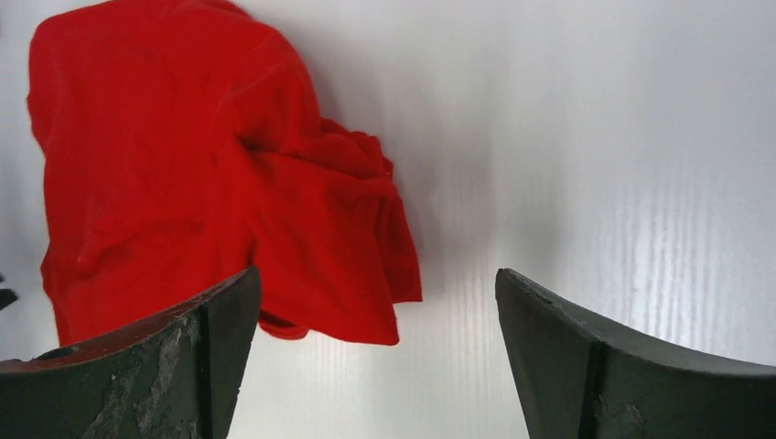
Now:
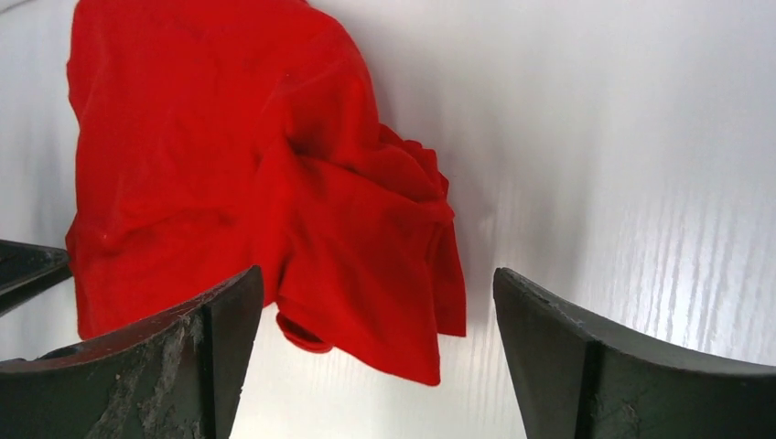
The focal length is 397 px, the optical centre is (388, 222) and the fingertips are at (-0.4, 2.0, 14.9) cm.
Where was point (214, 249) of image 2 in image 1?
[188, 256]
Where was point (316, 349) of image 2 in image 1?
[291, 335]
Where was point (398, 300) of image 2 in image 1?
[354, 272]
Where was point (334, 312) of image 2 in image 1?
[300, 294]
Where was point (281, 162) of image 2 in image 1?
[234, 159]
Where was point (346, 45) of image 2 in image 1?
[285, 49]
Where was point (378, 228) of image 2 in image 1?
[329, 209]
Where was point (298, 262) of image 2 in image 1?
[263, 252]
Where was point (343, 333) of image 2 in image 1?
[311, 312]
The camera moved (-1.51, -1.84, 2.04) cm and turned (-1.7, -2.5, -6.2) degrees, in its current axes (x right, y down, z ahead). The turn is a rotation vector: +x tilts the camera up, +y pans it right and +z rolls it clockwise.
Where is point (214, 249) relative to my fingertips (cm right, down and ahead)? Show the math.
Same point in image 1: (188, 256)
Lens distortion: small
Without the rotation = (188, 256) rotated by (1.7, 2.5, 6.2) degrees = (208, 223)
Parallax in y = 223 - 249 = -26 px
Pixels from centre = 223 - 222 = 1 px
Depth = (focal length * move down - pixels from centre * move ahead) / parallax = (397 * (-1.84) - 1 * 2.04) / (-26) = (-730.48 - 2.04) / (-26) = -732.52 / (-26) = 28.2 cm
Right of the camera = (x - centre x) * depth / focal length = (214 - 388) * 28.2 / 397 = -12.4 cm
Down from the camera = (y - centre y) * depth / focal length = (249 - 222) * 28.2 / 397 = 1.9 cm
From the fingertips = (right, down, depth) - fingertips = (-12.4, 1.9, 28.2) - (-0.4, 2.0, 14.9) = (-12.0, -0.1, 13.3) cm
Would closing now pinch that exact spot? no
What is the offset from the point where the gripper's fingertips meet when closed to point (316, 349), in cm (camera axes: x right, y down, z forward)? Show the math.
Same point in image 1: (291, 335)
Lens distortion: small
Without the rotation = (291, 335) rotated by (1.7, 2.5, 6.2) degrees = (299, 311)
Parallax in y = 311 - 349 = -38 px
Pixels from centre = 311 - 222 = 89 px
Depth = (focal length * move down - pixels from centre * move ahead) / parallax = (397 * (-1.84) - 89 * 2.04) / (-38) = (-730.48 - 181.56) / (-38) = -912.04 / (-38) = 24.0 cm
Right of the camera = (x - centre x) * depth / focal length = (316 - 388) * 24.0 / 397 = -4.4 cm
Down from the camera = (y - centre y) * depth / focal length = (349 - 222) * 24.0 / 397 = 7.7 cm
From the fingertips = (right, down, depth) - fingertips = (-4.4, 7.7, 24.0) - (-0.4, 2.0, 14.9) = (-4.0, 5.7, 9.1) cm
Would closing now pinch that exact spot? no
